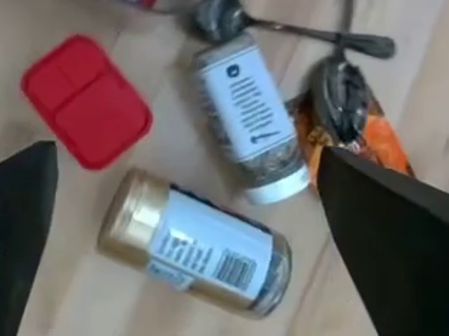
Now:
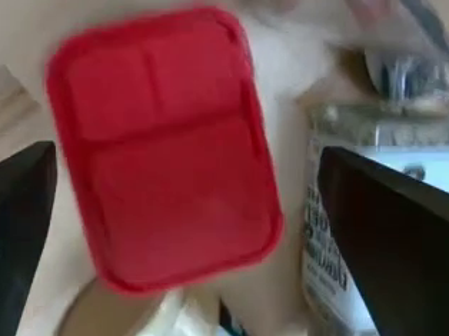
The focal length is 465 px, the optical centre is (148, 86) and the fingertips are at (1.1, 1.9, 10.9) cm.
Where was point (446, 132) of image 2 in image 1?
[242, 42]
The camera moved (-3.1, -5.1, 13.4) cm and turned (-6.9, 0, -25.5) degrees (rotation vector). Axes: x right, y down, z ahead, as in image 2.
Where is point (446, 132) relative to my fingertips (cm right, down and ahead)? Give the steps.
In image 1: (242, 42)
Lens distortion: small
Corrected for the turn = (242, 42) rotated by (6.9, 0, 25.5) degrees = (265, 32)
Shift in x = 265 − 446 = -181 px
Pixels from centre = 265 − 148 = 117 px
Depth = (focal length × move right − pixels from centre × move ahead) ÷ shift = (465 × (-3.1) − 117 × 13.4) ÷ (-181) = (-1441.5 − 1567.8) ÷ (-181) = -3009.3 ÷ (-181) = 16.6 cm
Right of the camera ≈ 10.8 cm
Down from the camera ≈ 1.6 cm
From the fingertips = (right, down, depth) − fingertips = (10.8, 1.6, 16.6) − (1.1, 1.9, 10.9) = (9.7, -0.3, 5.7) cm
Would the fingertips close on that exact spot? no
